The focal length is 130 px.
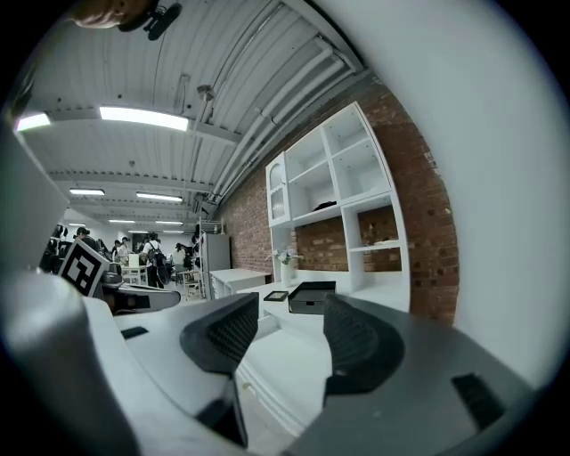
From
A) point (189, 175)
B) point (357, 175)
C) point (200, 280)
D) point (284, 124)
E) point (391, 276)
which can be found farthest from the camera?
point (200, 280)

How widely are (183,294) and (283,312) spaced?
12.087 feet

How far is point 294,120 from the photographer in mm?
1387

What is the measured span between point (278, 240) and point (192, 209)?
167.07 inches

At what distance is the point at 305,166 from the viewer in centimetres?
123.4

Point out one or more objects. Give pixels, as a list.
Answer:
- drawer (294, 361)

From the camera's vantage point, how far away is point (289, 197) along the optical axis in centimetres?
103.8

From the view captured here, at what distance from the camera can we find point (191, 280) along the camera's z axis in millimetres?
3248

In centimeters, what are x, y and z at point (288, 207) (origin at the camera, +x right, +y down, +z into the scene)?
(1.1, -16.4, 102.5)

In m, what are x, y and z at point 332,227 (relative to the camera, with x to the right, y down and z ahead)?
(0.380, -0.006, 1.076)

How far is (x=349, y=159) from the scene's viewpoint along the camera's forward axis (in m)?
0.77

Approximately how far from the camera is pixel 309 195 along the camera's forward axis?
3.881ft

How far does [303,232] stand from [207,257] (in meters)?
2.21

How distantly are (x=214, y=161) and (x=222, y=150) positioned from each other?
39.3 centimetres

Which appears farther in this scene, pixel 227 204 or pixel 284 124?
pixel 227 204

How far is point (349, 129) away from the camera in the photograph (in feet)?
2.70

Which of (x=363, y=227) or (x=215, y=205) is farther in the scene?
(x=215, y=205)

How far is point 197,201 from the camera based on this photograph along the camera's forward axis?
11.391 ft
